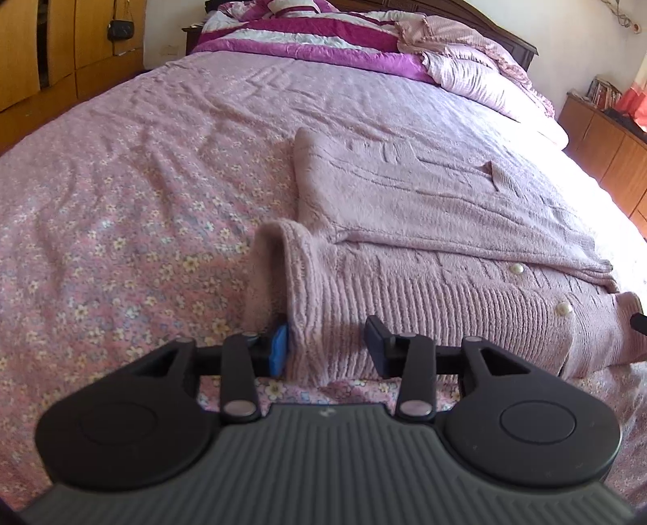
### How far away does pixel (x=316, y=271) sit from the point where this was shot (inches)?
6 in

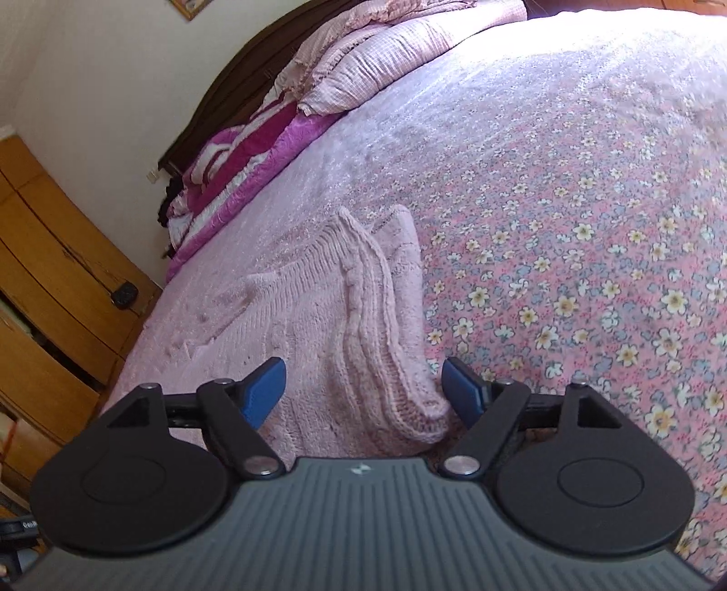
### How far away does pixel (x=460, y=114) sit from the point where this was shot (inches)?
15 in

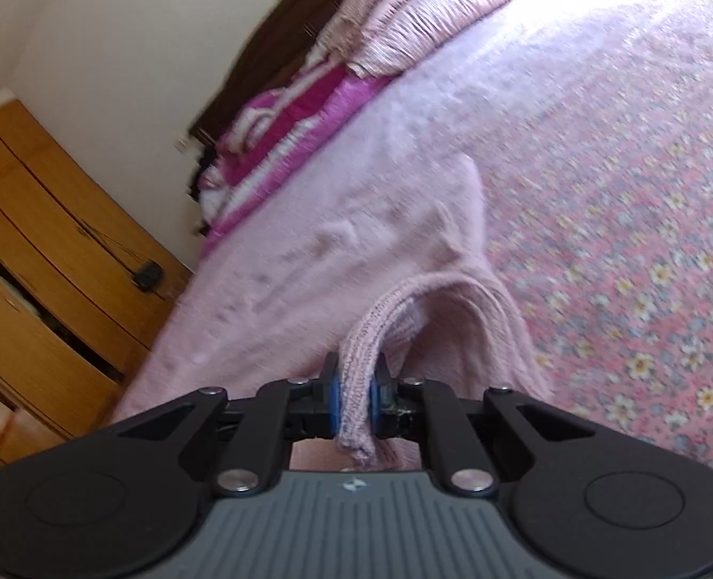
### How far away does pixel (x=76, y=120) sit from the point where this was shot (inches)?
84 in

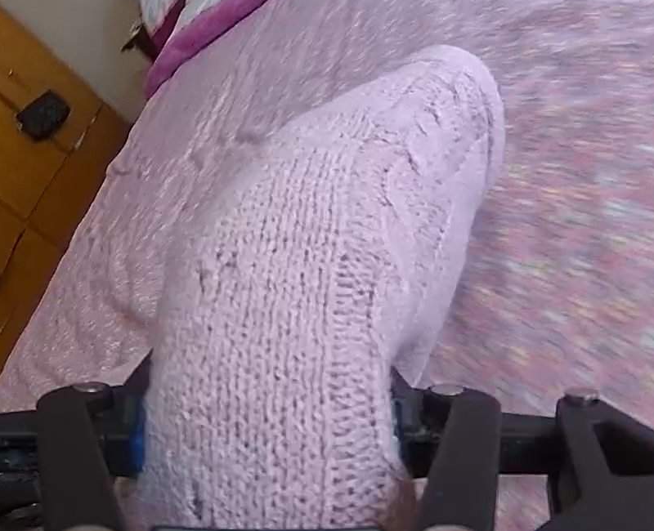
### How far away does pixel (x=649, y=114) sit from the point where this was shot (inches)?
11 in

